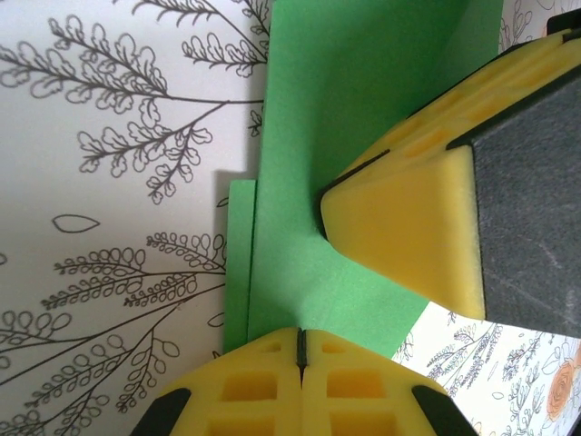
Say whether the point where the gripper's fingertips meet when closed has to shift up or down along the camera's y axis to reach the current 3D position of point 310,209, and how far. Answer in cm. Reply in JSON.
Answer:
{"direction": "up", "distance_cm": 3.7}

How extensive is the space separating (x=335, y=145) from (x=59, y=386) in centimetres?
7.9

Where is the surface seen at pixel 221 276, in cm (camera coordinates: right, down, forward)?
(-1.6, 1.3, 8.1)

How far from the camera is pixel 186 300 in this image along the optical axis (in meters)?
0.077

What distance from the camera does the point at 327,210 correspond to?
0.087 meters

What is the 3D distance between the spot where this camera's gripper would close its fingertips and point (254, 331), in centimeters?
1.5

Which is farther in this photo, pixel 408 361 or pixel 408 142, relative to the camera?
pixel 408 361

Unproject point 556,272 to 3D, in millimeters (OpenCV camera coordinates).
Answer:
(47, 10, 62)

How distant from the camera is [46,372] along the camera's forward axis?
0.064 m

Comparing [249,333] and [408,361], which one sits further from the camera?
[408,361]

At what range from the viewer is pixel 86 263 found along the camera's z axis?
0.065 meters

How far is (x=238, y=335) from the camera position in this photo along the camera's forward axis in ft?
0.277

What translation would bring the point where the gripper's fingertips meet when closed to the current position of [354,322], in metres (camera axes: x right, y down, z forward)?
(0.016, -0.003, 0.012)

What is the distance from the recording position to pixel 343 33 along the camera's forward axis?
0.291ft

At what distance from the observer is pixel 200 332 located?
80 mm

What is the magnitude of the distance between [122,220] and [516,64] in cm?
9.0

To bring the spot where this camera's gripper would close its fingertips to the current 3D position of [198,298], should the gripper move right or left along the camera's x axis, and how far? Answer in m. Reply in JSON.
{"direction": "left", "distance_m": 0.023}

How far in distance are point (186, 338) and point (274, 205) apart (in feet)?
0.117

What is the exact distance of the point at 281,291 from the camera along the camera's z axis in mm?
88

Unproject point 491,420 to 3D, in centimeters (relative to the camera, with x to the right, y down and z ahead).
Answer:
(9.9, 10.1, 17.5)

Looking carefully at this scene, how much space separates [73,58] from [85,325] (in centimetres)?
4.8

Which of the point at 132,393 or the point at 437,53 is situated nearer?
the point at 132,393

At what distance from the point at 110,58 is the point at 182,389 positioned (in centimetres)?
6.1

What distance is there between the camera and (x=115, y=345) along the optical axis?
0.229ft
